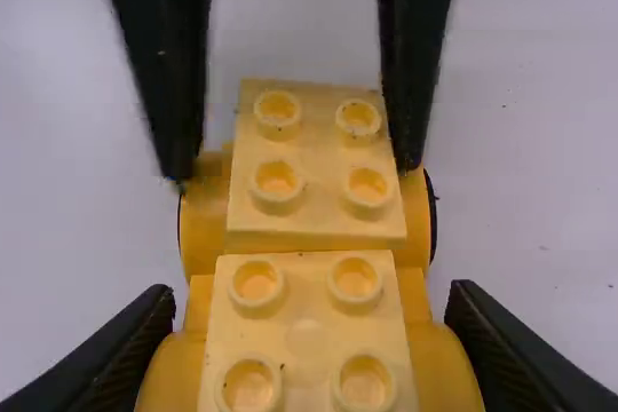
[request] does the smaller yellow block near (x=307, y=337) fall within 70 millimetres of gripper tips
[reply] Yes.
